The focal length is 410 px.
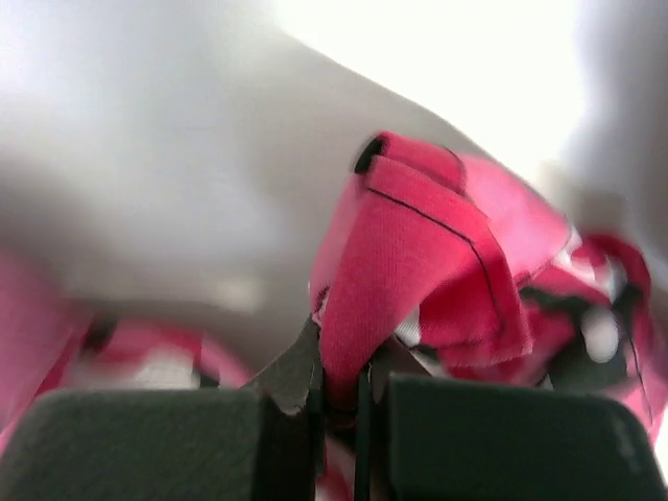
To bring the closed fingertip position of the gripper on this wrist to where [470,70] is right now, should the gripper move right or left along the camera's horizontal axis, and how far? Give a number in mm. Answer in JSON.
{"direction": "right", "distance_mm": 48}

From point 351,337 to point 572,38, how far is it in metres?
0.122

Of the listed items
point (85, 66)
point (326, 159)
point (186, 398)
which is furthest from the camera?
point (326, 159)

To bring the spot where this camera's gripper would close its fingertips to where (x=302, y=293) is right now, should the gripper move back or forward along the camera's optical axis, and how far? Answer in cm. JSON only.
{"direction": "forward", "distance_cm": 3.3}

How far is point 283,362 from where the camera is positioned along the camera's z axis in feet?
0.323

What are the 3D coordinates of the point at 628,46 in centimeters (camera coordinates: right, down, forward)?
(9.6, -6.8, 13.4)

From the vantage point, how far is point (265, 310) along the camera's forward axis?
186 mm

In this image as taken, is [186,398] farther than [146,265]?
No

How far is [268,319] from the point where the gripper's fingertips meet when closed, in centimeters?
4.8

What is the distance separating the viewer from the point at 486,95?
144 millimetres

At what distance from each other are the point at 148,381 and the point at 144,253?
4.8 centimetres

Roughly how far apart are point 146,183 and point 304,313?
0.276ft

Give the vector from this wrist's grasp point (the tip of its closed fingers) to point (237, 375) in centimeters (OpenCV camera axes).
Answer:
(-3.8, 2.7, 3.1)

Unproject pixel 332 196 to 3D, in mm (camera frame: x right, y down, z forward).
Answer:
(0, -22, 158)

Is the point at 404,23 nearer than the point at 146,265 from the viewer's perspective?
Yes

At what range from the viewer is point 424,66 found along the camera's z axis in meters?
0.136

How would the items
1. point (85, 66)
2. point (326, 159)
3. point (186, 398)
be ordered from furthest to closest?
point (326, 159)
point (85, 66)
point (186, 398)

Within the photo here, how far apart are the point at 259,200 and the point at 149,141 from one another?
4.1 cm

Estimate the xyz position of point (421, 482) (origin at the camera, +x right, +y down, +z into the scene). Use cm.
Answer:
(0.7, 1.8, 3.3)

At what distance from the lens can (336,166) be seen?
0.151 meters

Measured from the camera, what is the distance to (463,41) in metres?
0.132

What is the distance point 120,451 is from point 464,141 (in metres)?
0.146

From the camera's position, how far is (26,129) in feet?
0.427

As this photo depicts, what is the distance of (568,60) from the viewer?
0.456 feet

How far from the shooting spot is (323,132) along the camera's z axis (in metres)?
0.143

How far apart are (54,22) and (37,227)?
0.069 metres

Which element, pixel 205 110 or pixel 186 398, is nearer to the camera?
pixel 186 398
